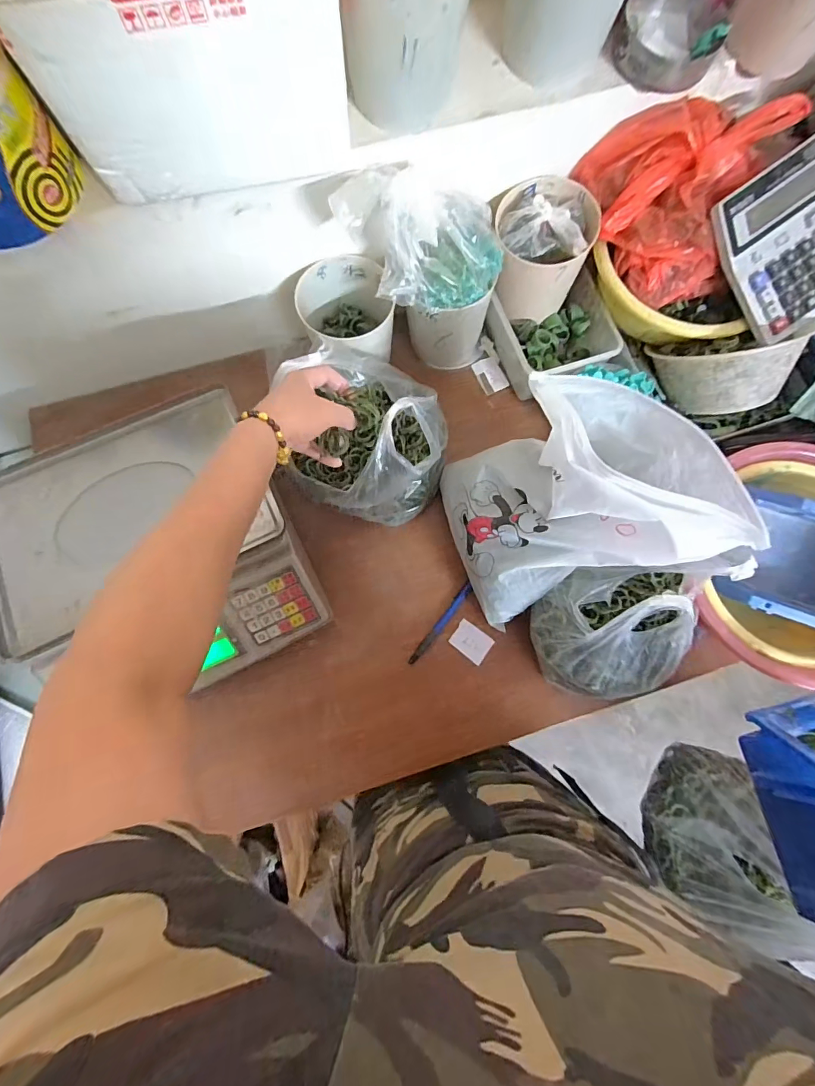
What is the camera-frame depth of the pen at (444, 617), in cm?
53.2
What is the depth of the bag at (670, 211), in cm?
47.1
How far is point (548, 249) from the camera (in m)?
0.475
